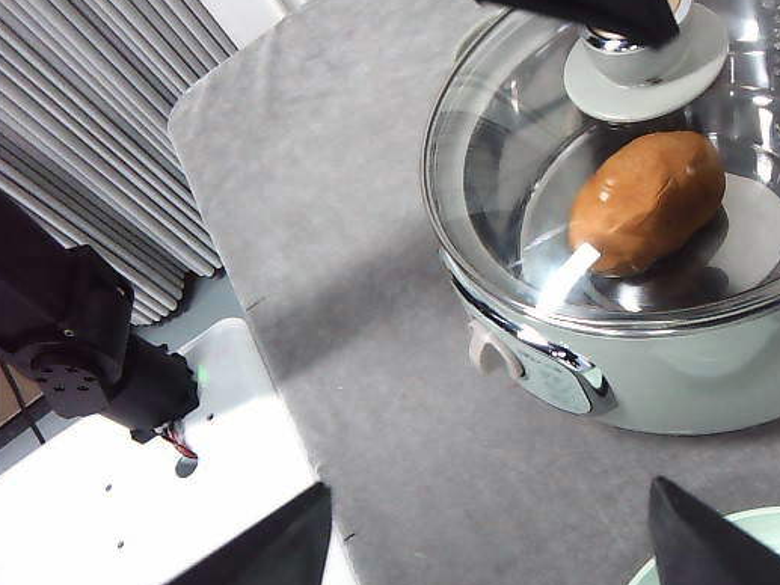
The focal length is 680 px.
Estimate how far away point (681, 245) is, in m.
0.38
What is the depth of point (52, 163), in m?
1.33
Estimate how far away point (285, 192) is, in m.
0.60
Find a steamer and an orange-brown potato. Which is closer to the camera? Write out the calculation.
Steamer: at (703, 371), depth ≈ 29.5 cm
Orange-brown potato: at (647, 202), depth ≈ 34.3 cm
Comparison: 29.5 < 34.3
Answer: steamer
